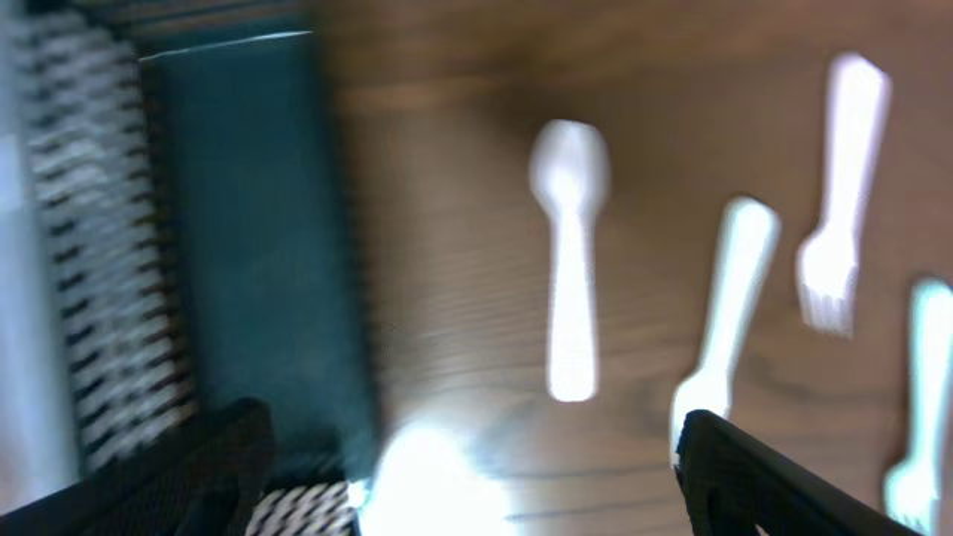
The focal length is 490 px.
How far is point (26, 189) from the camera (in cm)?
20.1
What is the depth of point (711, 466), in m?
0.082
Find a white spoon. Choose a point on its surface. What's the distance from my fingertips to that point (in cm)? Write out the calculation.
Where the fingertips would meet: at (471, 443), depth ≈ 9.5 cm
White spoon: at (569, 253), depth ≈ 28.7 cm
Forward = object depth − fingertip depth = 28.7 − 9.5 = 19.2 cm
Right of the fingertips ≈ 5.8 cm
Down from the fingertips ≈ -4.2 cm
Straight-line distance = √(forward² + right² + down²) = √(19.2² + 5.8² + (-4.2)²) = 20.5 cm
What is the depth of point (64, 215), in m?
0.213
